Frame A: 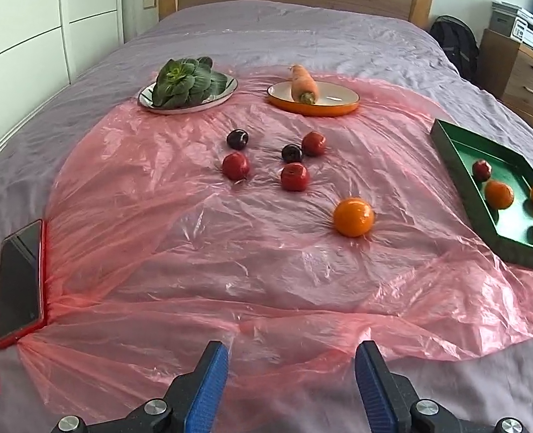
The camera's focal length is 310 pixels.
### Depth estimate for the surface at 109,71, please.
The camera's distance to the surface at 109,71 comes out to 28.1 inches.

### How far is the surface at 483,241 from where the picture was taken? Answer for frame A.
Looking through the camera, the surface at 483,241 is about 11.1 inches away.

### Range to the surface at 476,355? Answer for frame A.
Looking through the camera, the surface at 476,355 is about 7.0 inches away.

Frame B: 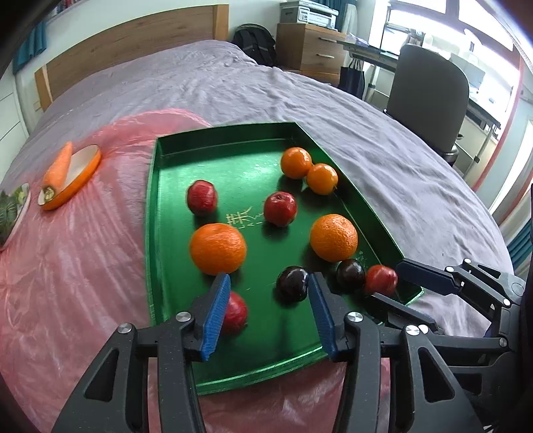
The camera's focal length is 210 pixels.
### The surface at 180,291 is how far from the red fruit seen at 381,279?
The distance from the red fruit seen at 381,279 to the surface at 180,291 is 6.8 inches.

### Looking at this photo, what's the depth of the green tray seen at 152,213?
The green tray seen at 152,213 appears at a camera distance of 7.0 inches.

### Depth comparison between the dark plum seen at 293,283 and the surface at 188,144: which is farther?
When the dark plum seen at 293,283 and the surface at 188,144 are compared by camera distance, the farther is the surface at 188,144.

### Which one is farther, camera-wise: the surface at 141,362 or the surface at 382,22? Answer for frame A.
Between the surface at 382,22 and the surface at 141,362, the one that lies farther from the camera is the surface at 382,22.

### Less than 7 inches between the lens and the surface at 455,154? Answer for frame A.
no

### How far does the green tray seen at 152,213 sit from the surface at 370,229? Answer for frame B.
Going straight from the surface at 370,229 to the green tray seen at 152,213 covers 8.9 inches.

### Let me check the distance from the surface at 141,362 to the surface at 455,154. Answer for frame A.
distance from the surface at 141,362 to the surface at 455,154 is roughly 18.2 inches

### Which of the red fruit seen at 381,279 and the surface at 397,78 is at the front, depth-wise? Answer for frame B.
Comparing how far the red fruit seen at 381,279 and the surface at 397,78 are from the camera, the nearer is the red fruit seen at 381,279.

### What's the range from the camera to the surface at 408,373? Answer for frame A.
The depth of the surface at 408,373 is 7.3 inches.

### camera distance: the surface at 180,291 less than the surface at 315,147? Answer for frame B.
yes

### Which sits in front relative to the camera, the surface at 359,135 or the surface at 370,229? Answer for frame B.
Between the surface at 359,135 and the surface at 370,229, the lens is nearest to the surface at 370,229.

